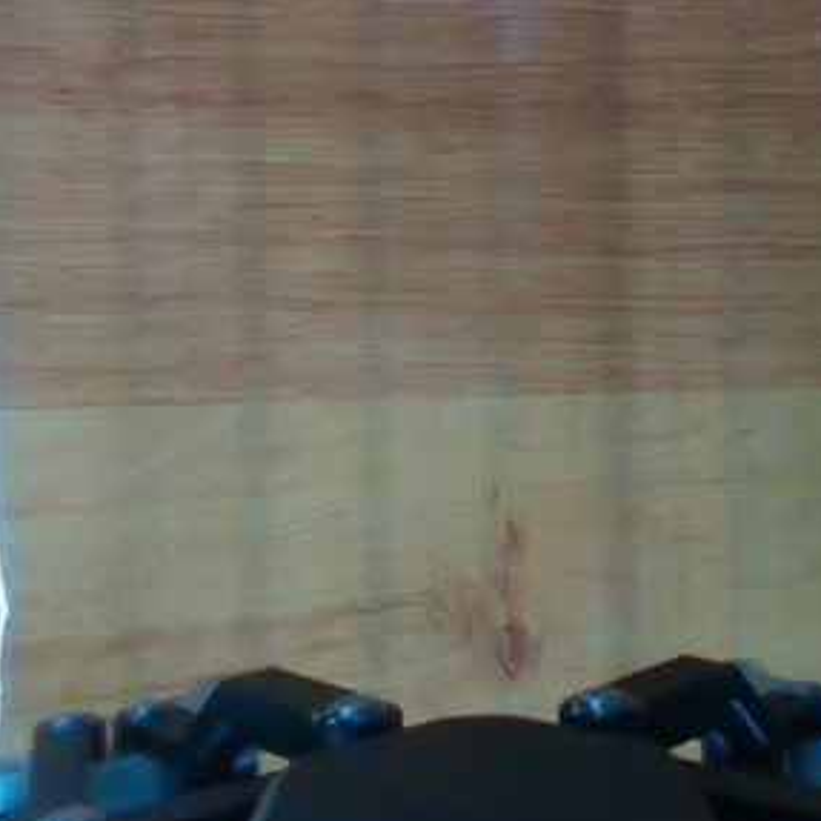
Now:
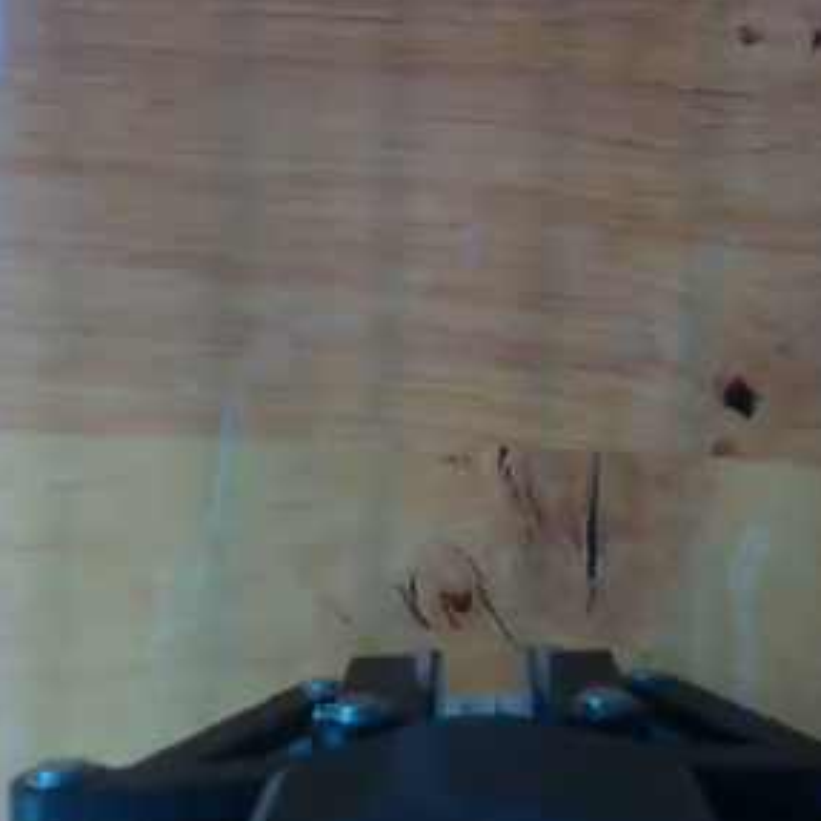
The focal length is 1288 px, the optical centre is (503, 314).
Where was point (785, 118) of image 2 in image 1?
out of view
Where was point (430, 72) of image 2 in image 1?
out of view
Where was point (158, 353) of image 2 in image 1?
[807, 324]
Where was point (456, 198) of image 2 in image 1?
out of view
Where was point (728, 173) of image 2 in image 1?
out of view
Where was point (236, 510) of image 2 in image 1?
out of view
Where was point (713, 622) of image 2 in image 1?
out of view
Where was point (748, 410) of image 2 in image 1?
out of view
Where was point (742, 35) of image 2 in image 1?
out of view
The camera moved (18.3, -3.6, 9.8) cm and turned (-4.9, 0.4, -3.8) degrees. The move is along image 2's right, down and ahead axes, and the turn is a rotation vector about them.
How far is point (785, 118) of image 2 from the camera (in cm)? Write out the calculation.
Same point in image 1: out of view, so can't triangulate
Estimated depth ≈ 32.1 cm
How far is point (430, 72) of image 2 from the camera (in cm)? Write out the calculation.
Same point in image 1: out of view, so can't triangulate
Estimated depth ≈ 31.9 cm
